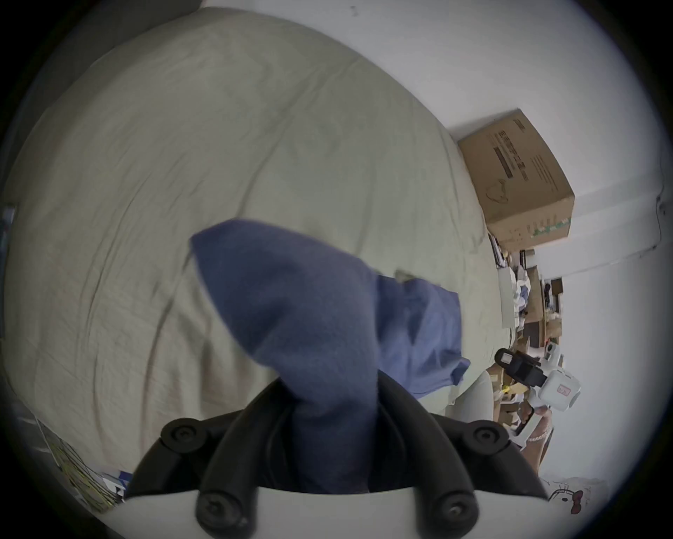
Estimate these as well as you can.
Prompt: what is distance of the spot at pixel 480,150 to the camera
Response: ~77.1 centimeters.

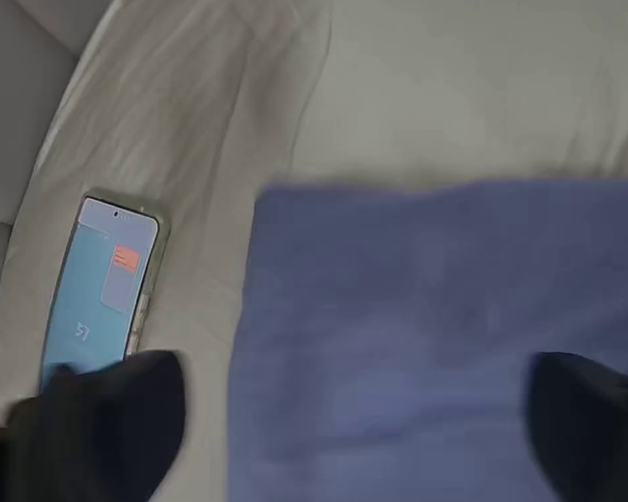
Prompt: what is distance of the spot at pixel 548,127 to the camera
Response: ~16.2 centimeters.

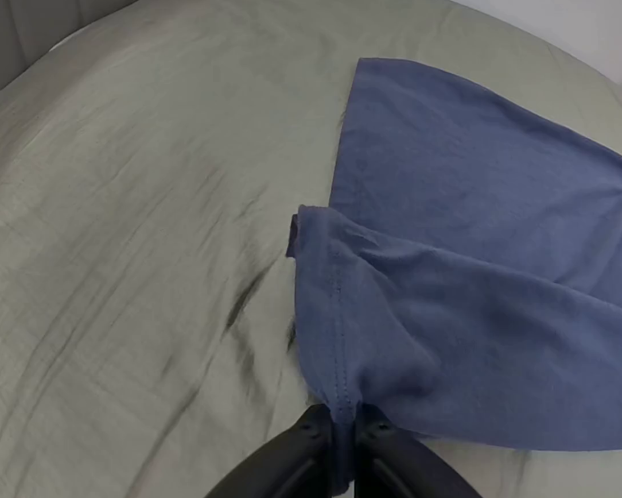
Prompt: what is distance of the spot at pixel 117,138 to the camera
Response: ~22.1 centimeters.

